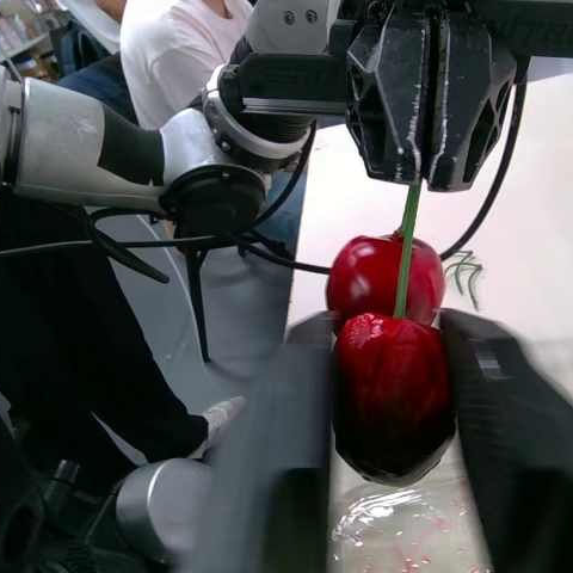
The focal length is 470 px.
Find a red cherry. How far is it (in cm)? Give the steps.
Location: (394, 424)
Edges: (393, 319), (393, 485)
Size in pixels = 485 - 319 = 166 px
True size ≈ 3.1 cm
Depth = focal length · true size / size in pixels = 470 · 3.1 / 166 = 8.8 cm
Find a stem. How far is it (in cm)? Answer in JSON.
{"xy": [405, 283], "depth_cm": 10.1}
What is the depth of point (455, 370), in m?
0.082
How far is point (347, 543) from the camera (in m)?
0.252
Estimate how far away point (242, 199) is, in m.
0.306
